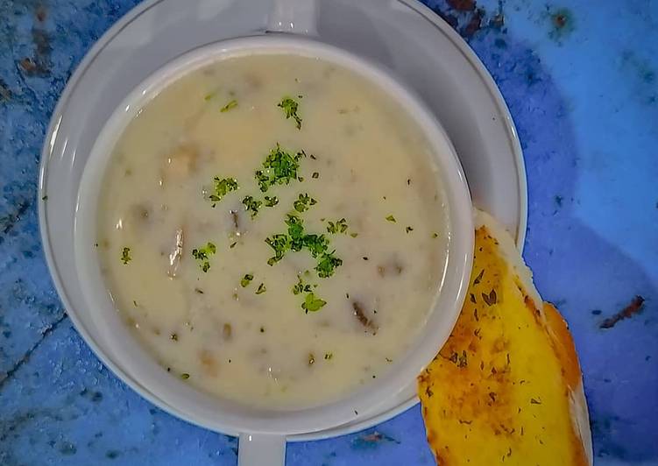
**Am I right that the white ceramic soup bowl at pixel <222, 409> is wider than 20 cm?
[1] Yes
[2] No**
[2]

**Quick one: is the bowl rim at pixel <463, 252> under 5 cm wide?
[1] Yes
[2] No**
[2]

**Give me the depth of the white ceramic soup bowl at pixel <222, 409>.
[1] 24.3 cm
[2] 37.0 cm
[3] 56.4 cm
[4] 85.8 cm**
[2]

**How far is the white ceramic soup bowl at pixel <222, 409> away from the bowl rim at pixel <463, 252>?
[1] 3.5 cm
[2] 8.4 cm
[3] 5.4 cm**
[2]

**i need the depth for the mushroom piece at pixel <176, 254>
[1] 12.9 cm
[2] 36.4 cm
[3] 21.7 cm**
[2]

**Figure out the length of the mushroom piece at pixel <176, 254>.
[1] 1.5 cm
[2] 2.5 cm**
[1]

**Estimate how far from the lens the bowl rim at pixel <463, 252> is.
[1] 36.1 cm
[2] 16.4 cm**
[1]

